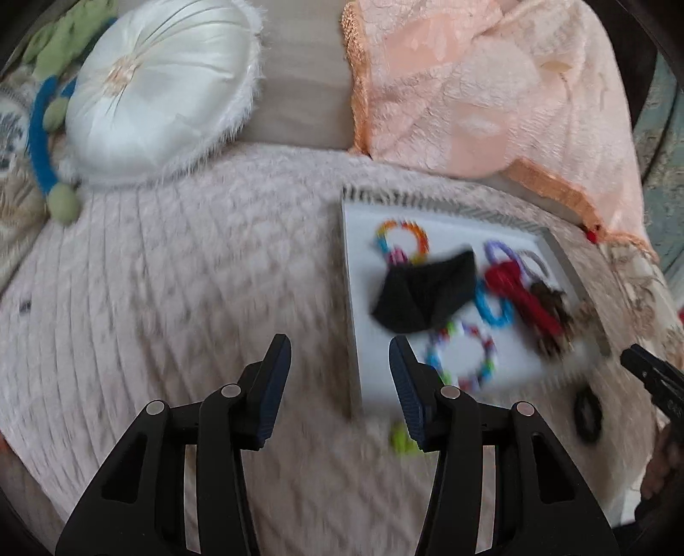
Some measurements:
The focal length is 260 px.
1. Give the 3D distance separating the surface at (390,113) and the surface at (398,236). Give it in centimetres.
23.5 cm
2. Of the surface at (548,187) and the surface at (398,236), which lies nearer to the camera?
The surface at (398,236)
3. So how far away from us is the surface at (390,113) in this picture, in centimetres?
35.6 cm
